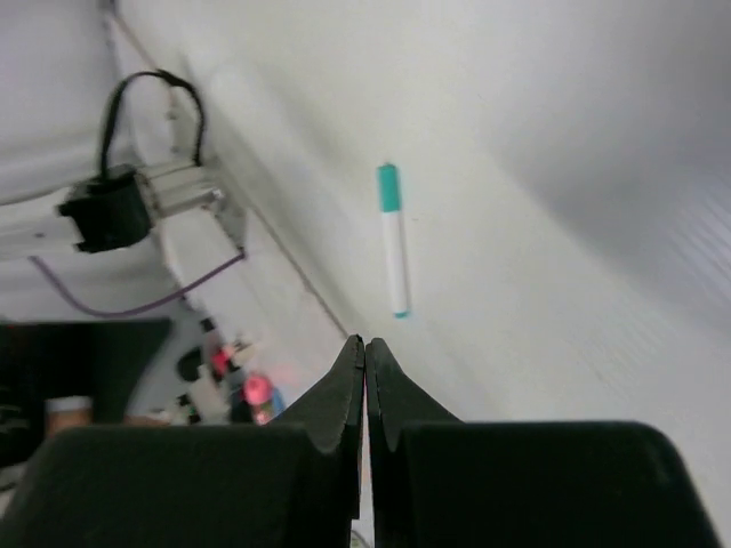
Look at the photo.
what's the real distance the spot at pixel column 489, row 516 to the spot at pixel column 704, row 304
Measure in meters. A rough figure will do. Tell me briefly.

Somewhere around 0.20 m.

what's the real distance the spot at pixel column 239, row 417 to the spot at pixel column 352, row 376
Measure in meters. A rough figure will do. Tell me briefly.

Somewhere around 1.15 m.

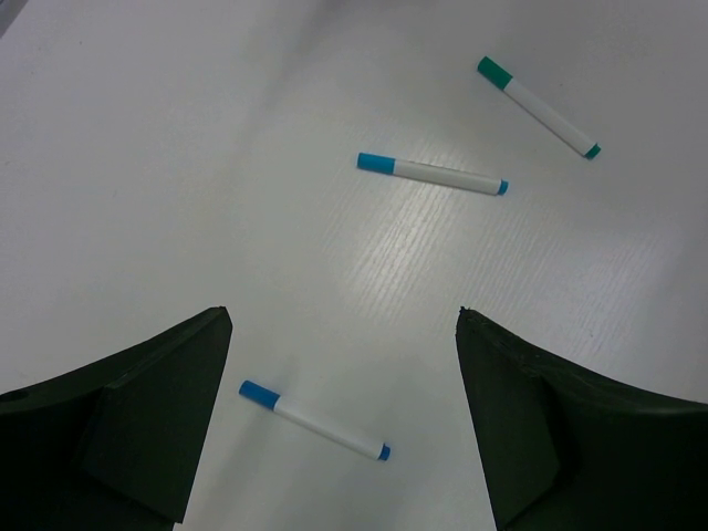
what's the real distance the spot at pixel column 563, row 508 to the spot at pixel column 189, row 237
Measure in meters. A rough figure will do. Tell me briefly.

Somewhere around 0.34 m.

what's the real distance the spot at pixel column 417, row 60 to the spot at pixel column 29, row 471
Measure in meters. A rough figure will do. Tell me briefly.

Somewhere around 0.39 m.

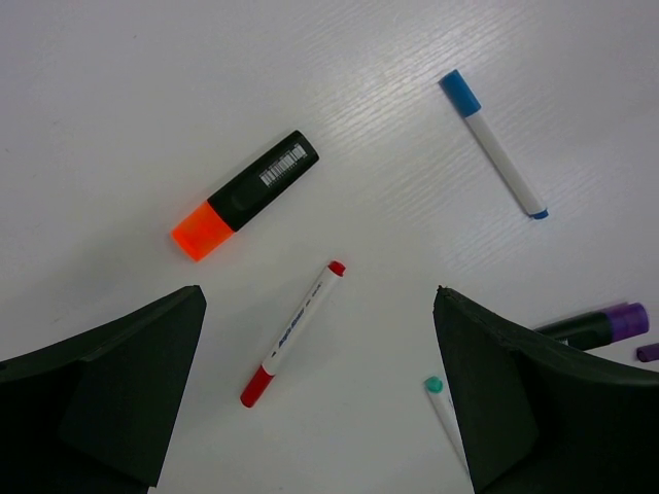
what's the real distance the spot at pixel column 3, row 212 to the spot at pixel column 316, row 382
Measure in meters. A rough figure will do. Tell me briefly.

Somewhere around 0.23 m.

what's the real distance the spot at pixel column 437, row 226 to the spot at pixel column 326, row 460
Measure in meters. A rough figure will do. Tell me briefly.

Somewhere around 0.20 m.

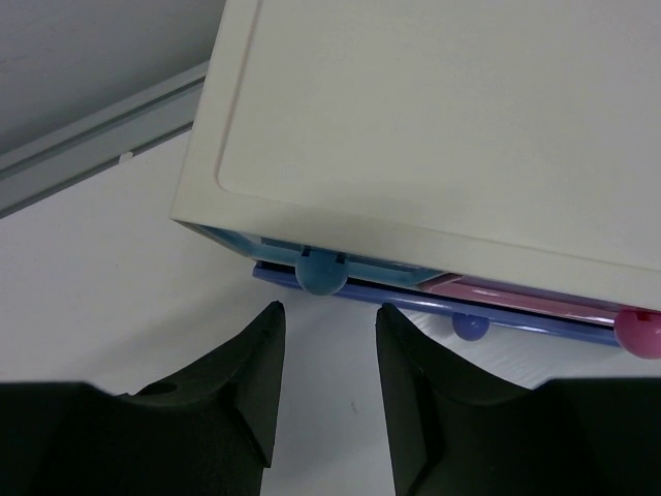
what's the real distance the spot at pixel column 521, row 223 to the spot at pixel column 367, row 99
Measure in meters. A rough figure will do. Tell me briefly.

Somewhere around 0.05 m.

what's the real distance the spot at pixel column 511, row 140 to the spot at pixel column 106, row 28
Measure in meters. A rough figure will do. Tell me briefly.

Somewhere around 0.28 m.

